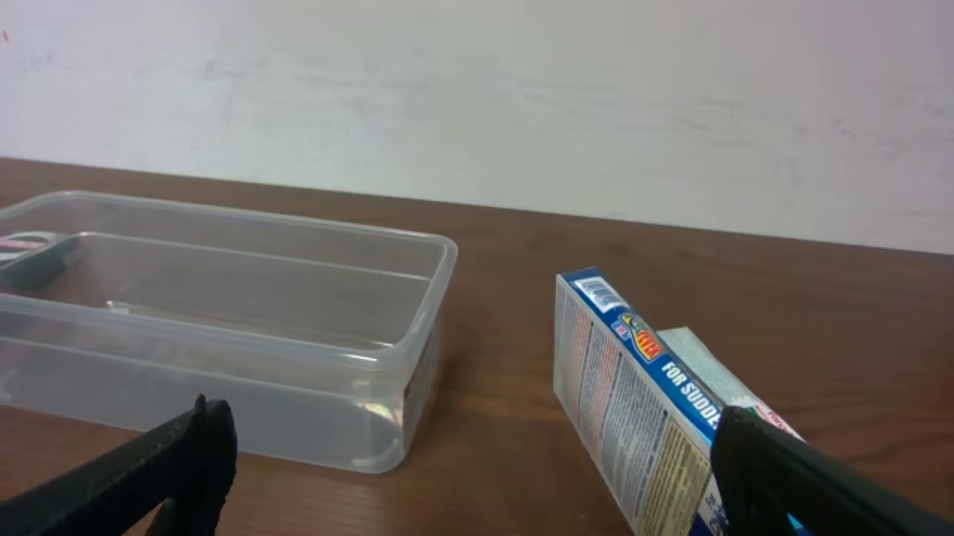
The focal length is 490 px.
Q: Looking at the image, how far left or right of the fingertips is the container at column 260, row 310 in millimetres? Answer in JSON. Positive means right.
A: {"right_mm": -167}
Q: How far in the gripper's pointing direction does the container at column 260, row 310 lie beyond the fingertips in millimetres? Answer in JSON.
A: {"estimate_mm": 254}
